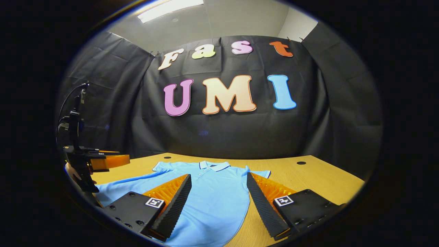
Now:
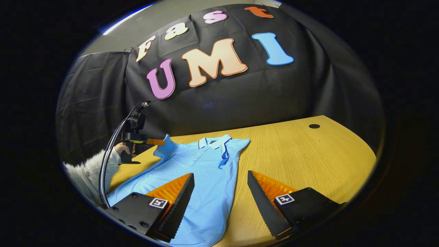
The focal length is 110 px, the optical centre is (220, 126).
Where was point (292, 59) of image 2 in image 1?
[295, 104]
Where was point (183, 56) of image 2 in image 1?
[204, 81]
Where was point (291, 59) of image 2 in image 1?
[294, 104]
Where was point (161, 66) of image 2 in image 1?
[181, 84]
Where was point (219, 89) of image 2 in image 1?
[227, 122]
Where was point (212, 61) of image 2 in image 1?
[228, 94]
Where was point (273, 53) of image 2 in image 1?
[280, 97]
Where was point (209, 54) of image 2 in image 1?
[227, 87]
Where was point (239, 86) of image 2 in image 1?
[245, 122]
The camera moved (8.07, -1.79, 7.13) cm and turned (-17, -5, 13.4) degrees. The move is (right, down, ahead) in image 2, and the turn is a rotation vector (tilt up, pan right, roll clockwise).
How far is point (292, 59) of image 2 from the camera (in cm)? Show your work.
Same point in image 1: (295, 104)
Lens distortion: too large to triangulate
Depth: about 39.5 cm
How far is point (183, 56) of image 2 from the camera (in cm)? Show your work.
Same point in image 1: (204, 81)
Lens distortion: too large to triangulate
Depth: about 57.0 cm
